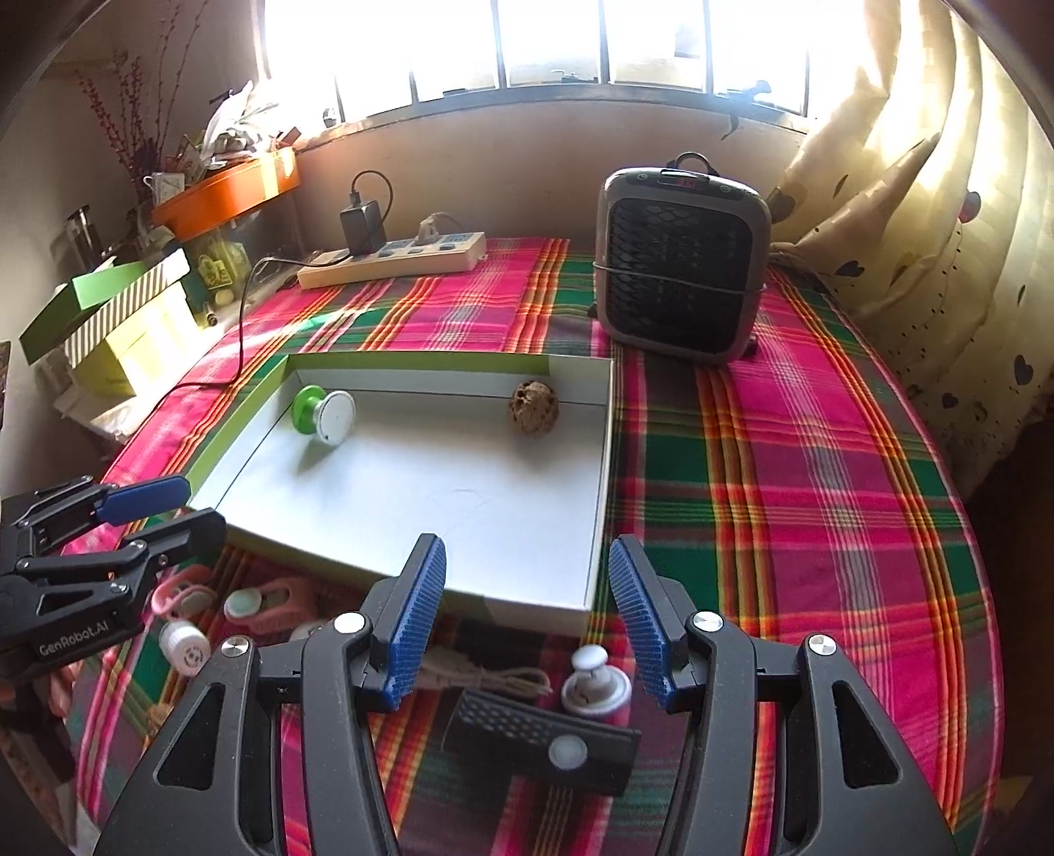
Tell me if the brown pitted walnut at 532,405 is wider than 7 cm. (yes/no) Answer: no
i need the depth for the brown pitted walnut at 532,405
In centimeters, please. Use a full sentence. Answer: Seen from the camera, the brown pitted walnut at 532,405 lies at a depth of 21.9 cm.
